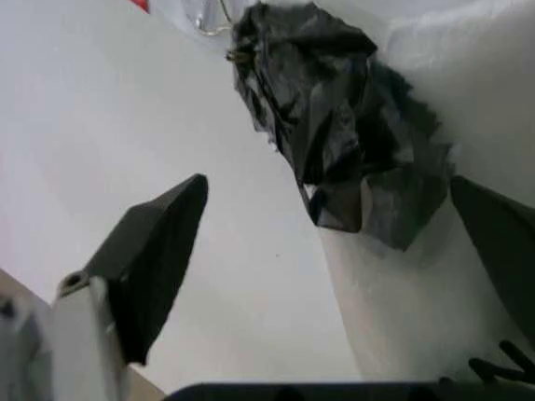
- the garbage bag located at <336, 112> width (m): 0.060
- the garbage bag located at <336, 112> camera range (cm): 12.2
